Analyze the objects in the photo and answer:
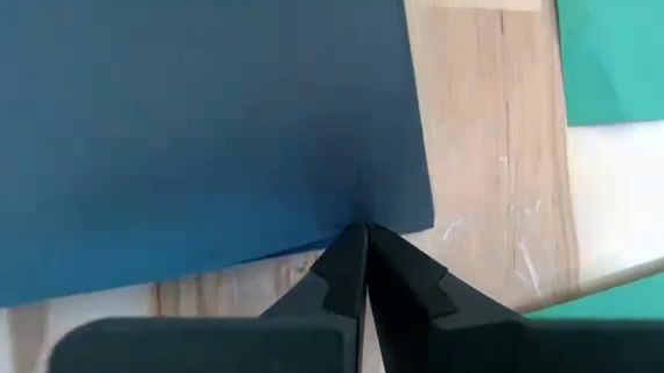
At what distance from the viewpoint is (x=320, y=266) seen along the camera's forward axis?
3.04 inches

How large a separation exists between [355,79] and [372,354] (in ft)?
0.27

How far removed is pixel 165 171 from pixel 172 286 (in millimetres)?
31

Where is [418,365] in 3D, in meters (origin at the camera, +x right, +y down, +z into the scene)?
(0.015, 0.030, 0.065)

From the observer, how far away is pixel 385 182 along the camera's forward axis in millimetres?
114

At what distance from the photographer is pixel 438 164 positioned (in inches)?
4.63

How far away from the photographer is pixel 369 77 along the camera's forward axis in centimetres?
11.3

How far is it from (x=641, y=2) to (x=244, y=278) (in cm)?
16.5

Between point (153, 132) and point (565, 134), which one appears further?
point (565, 134)

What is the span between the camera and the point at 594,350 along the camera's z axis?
3.5 centimetres

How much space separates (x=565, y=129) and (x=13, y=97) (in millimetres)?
162

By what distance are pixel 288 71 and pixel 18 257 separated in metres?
0.08

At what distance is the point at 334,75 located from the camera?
4.37 inches

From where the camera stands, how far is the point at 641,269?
13.2cm

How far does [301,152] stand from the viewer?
0.11m

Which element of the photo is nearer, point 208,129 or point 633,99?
point 208,129

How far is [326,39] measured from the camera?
110mm

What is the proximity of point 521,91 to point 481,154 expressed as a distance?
26 millimetres

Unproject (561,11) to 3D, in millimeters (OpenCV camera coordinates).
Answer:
(78, -60, 127)

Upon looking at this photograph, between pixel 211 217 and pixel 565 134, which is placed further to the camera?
pixel 565 134

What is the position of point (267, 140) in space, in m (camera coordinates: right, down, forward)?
(-0.018, -0.013, 0.107)
